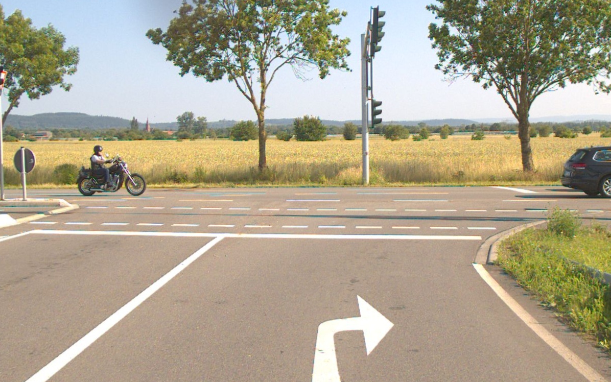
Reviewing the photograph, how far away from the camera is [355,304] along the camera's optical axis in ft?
26.7

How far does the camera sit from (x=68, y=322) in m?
7.21

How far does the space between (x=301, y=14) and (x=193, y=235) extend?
30.7m

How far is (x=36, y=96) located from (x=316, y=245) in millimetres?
34380

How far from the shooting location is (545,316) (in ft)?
24.9

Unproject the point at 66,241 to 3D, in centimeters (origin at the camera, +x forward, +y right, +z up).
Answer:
(1289, -369, -74)

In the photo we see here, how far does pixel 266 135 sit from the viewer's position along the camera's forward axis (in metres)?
43.9

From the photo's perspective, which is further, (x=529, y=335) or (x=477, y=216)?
(x=477, y=216)

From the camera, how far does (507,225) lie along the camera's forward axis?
15.6 metres

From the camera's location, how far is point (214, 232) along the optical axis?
47.0ft

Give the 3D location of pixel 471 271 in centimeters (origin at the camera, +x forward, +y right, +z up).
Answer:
(1002, 201, -94)

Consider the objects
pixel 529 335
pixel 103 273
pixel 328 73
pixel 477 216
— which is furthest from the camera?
pixel 328 73

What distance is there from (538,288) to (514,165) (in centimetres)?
3685

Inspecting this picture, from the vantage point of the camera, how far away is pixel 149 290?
871 centimetres

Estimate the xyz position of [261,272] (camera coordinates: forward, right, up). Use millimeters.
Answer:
(10009, -523, -933)

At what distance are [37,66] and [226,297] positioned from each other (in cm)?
3791

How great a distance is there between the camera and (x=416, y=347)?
6.41m

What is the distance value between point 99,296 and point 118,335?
5.78 feet

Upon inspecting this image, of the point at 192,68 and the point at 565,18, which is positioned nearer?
the point at 565,18

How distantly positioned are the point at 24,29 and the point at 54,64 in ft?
7.45

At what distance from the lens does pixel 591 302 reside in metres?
7.78

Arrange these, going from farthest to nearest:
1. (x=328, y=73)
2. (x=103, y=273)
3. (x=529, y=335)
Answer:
1. (x=328, y=73)
2. (x=103, y=273)
3. (x=529, y=335)

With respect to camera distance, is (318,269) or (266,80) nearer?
(318,269)
